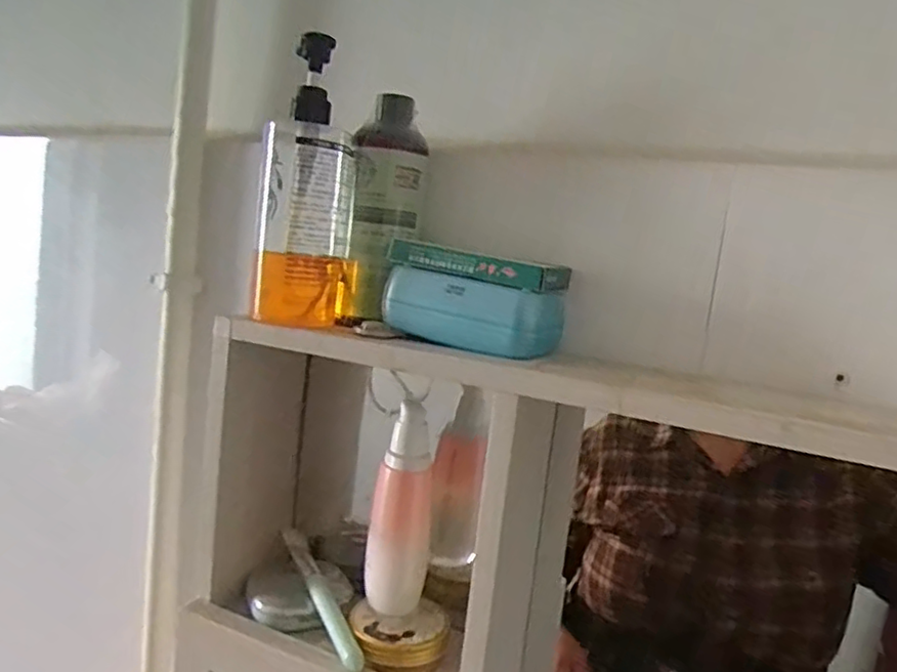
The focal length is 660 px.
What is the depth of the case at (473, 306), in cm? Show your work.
Edges: (383, 298), (562, 331)
Physical span ~ 11.7 cm
Span in the image = sqrt((562 - 383)**2 + (331 - 298)**2) = 182 px
Depth = focal length * physical span / span in the image = 660 * 11.7 / 182 = 42.4 cm
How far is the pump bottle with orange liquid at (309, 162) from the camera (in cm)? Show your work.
Edges: (318, 31), (300, 326)
Physical span ~ 19.9 cm
Span in the image = sqrt((318 - 300)**2 + (326 - 31)**2) = 296 px
Depth = focal length * physical span / span in the image = 660 * 19.9 / 296 = 44.4 cm
